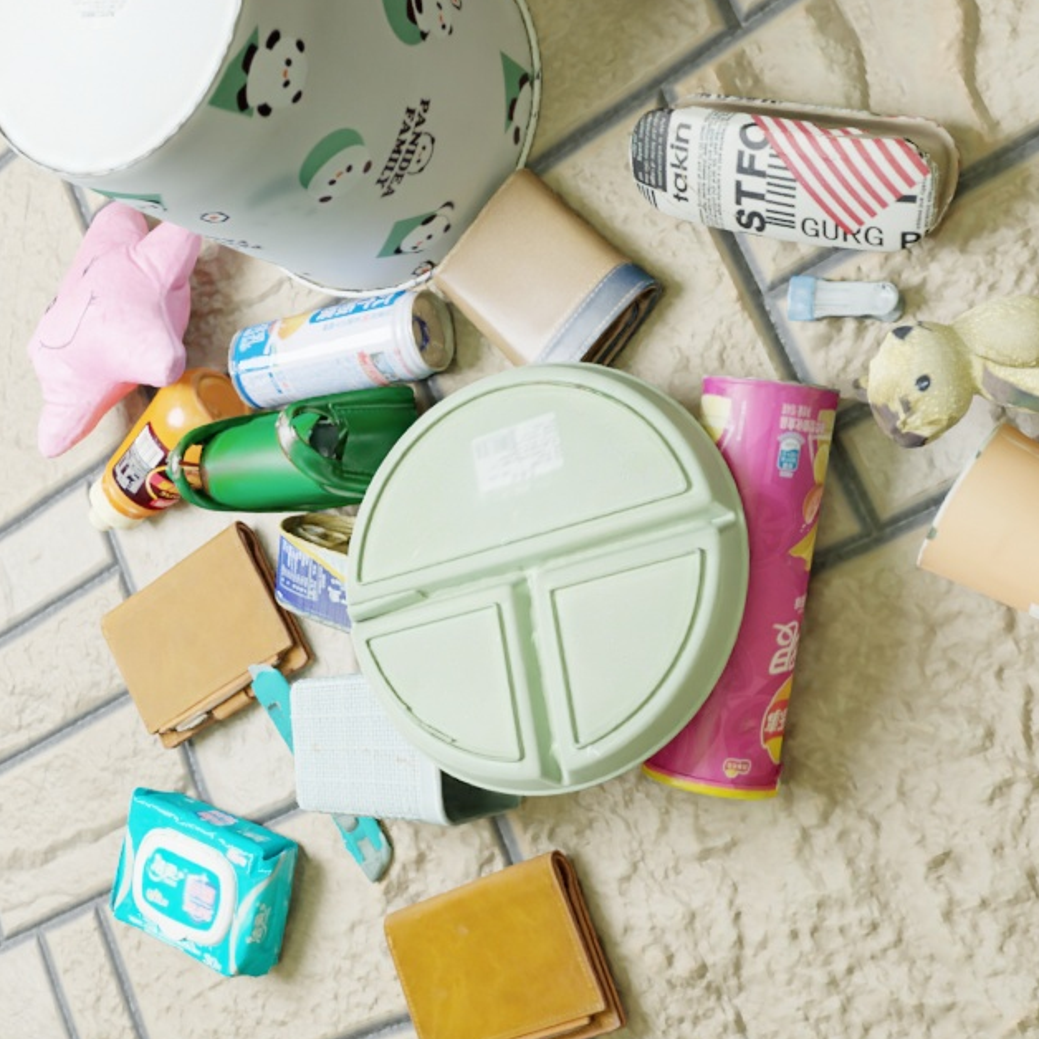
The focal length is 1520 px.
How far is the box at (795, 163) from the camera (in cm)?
78.0
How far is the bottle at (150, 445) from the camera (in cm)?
100.4
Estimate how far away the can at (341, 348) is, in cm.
92.4
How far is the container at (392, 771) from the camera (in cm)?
88.8
